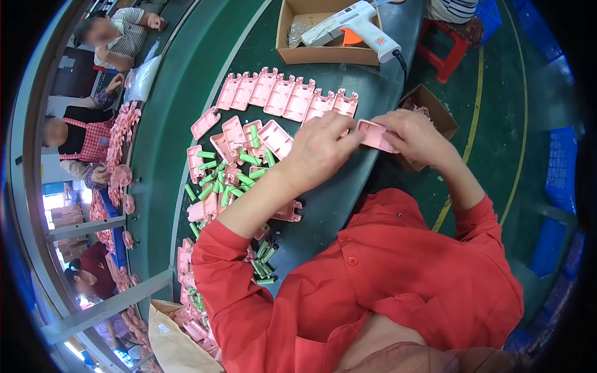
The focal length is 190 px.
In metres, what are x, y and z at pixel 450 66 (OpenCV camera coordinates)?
(1.019, -0.802, 0.793)

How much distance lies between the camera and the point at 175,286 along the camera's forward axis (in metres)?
0.549

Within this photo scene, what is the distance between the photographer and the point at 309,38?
1.022 feet

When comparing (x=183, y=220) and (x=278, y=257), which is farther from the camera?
(x=183, y=220)

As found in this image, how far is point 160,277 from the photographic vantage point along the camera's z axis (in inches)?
19.49

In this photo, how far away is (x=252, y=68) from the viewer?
0.390 m

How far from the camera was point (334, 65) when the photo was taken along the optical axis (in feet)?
1.142

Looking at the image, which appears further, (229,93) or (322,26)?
(229,93)

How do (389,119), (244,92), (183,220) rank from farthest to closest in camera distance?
(183,220), (244,92), (389,119)

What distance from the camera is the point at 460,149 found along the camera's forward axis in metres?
1.006

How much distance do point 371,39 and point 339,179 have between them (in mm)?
277

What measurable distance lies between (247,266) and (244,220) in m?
0.078

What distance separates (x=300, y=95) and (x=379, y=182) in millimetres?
291

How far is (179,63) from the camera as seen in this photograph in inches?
19.08

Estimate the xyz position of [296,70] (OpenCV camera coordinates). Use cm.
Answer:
(-0.4, -25.3, 36.9)

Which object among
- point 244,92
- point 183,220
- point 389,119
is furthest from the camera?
point 183,220

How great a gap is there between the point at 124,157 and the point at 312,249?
0.958m

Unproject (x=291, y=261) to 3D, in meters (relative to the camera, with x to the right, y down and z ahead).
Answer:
(-0.017, 0.172, 0.408)

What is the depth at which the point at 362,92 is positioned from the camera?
0.342 m

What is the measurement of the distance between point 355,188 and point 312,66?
0.274 meters

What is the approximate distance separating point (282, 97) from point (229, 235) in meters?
0.289

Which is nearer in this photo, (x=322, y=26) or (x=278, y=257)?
(x=322, y=26)

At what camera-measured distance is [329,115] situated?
0.253 metres
